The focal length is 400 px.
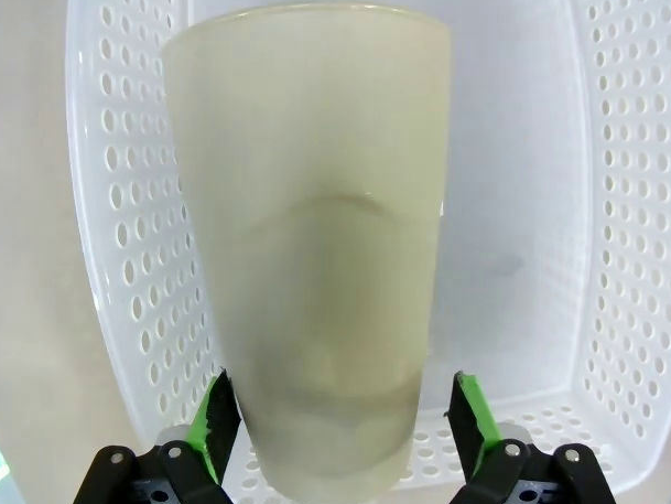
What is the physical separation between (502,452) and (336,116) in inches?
3.57

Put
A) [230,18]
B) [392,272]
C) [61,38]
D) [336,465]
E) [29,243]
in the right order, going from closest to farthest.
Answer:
[230,18] → [392,272] → [336,465] → [61,38] → [29,243]

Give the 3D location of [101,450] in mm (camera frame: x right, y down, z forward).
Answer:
(-63, 53, 85)

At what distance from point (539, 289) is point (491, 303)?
0.088 ft

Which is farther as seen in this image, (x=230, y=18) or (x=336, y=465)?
(x=336, y=465)

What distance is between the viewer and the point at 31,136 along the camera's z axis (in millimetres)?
166

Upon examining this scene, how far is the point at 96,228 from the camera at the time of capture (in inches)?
4.53

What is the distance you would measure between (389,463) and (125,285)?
11.3 cm

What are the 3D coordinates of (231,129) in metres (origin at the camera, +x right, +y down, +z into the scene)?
(-0.022, -0.026, 0.080)

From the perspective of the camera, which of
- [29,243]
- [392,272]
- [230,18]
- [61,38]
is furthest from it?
[29,243]

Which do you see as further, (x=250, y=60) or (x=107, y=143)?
(x=107, y=143)

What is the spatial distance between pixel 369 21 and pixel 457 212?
0.12 metres

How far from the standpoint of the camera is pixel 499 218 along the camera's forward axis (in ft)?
0.58

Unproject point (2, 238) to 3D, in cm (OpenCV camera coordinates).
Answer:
(-19.6, -1.0, 17.7)

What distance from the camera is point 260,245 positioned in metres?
0.09

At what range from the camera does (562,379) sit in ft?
0.64

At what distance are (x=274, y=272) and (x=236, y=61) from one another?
4.7 cm

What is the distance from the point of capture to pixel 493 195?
17.4cm

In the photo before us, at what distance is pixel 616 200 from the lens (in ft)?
0.51

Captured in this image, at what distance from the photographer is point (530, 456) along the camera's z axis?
0.287 feet

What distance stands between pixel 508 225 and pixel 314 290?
0.404 feet

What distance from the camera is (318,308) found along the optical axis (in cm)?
9.3

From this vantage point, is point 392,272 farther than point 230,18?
Yes
